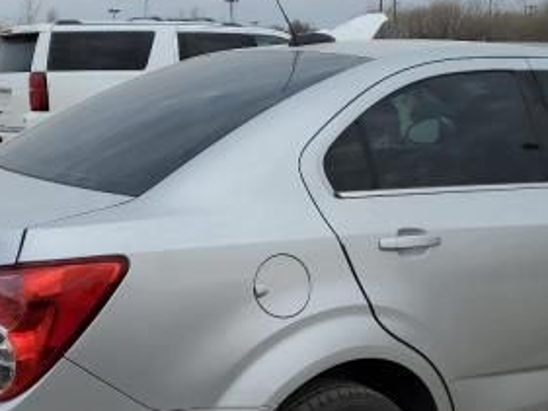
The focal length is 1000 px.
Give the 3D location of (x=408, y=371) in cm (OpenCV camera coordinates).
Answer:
(41, 50, 300)

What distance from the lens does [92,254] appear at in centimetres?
249

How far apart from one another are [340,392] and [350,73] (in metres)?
1.04

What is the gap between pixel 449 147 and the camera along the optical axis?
10.7 feet

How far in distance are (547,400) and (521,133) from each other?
942 mm

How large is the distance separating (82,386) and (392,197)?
1.11 meters

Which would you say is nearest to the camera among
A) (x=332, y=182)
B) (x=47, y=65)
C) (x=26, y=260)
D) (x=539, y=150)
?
(x=26, y=260)

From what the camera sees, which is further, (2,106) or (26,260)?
(2,106)

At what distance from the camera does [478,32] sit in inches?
2171

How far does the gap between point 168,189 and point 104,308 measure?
43 centimetres

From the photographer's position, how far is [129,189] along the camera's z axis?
9.22 ft

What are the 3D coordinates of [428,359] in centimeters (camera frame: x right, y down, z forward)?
(47, 47, 303)

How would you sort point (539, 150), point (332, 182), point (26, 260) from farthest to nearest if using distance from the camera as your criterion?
point (539, 150)
point (332, 182)
point (26, 260)

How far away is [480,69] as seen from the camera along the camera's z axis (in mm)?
3482

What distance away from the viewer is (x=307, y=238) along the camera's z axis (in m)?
2.77

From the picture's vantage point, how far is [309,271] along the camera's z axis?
9.03 feet

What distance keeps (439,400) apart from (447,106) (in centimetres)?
97

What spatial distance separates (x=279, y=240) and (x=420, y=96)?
2.80 feet

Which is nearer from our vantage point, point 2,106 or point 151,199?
point 151,199

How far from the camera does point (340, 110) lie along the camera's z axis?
10.0 feet

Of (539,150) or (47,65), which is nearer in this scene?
(539,150)

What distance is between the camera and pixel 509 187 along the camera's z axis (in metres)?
3.33

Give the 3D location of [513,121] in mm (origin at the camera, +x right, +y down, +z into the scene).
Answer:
(834, -291, 3476)
